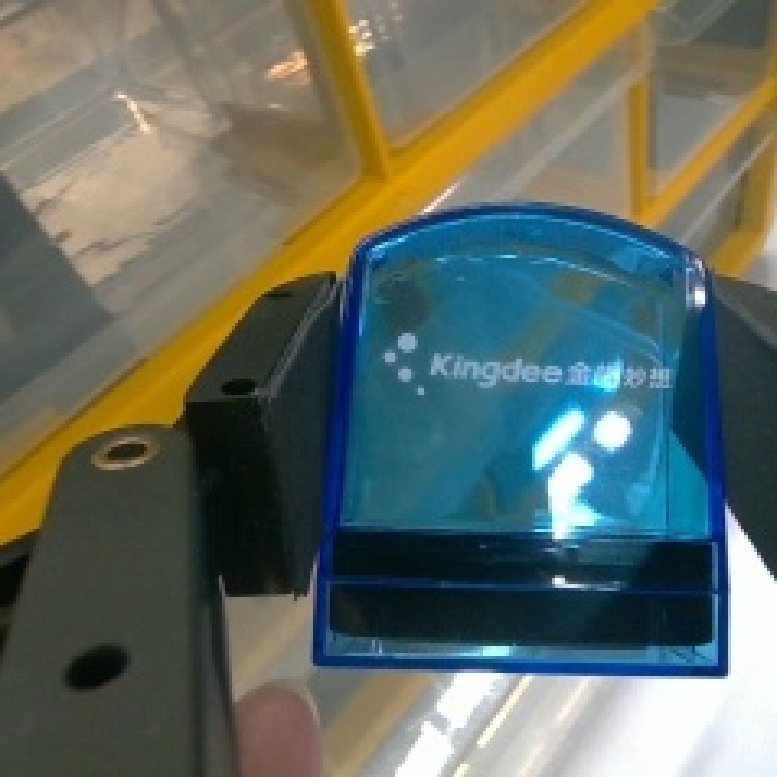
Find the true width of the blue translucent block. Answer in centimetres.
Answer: 5.2 centimeters
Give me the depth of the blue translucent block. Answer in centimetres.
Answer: 9.3 centimeters
